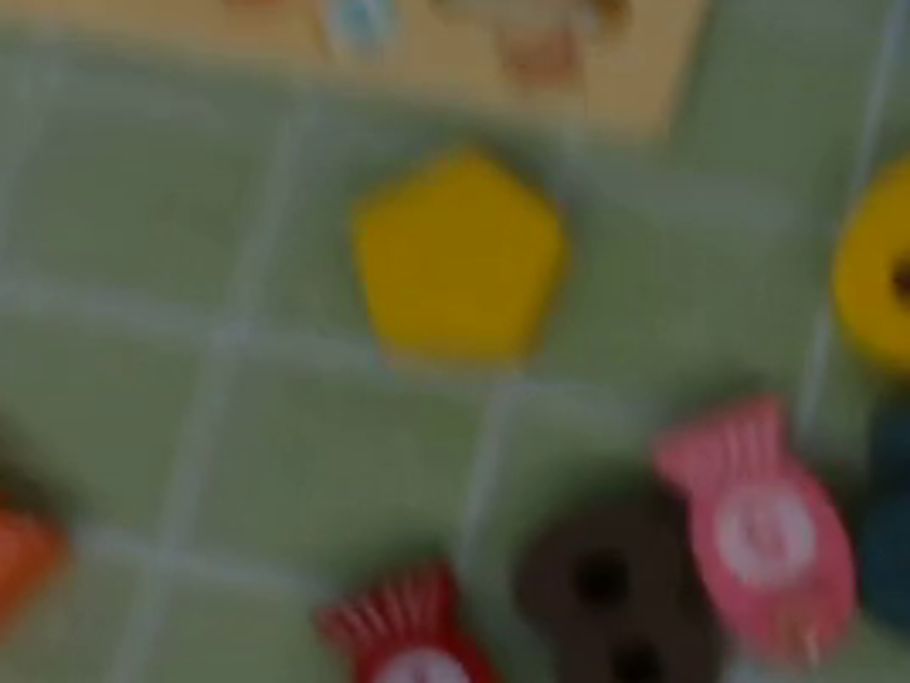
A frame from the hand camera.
<question>Distance of the pink fish @ (765,528) from the lens?</question>
<answer>341 mm</answer>
<question>Along its longest axis, how long is the pink fish @ (765,528)?</question>
<answer>44 mm</answer>
<question>Determine the physical width of the pink fish @ (765,528).</question>
<answer>25 mm</answer>
